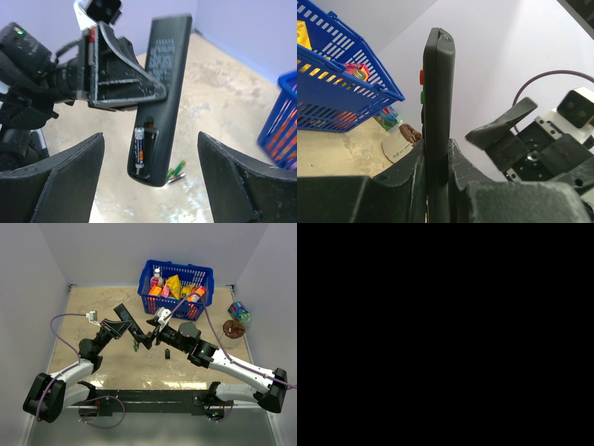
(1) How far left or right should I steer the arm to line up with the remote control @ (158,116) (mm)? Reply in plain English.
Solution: Roughly 7 millimeters right.
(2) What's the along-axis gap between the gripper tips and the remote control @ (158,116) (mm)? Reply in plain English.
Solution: Roughly 37 millimeters ahead of the tips.
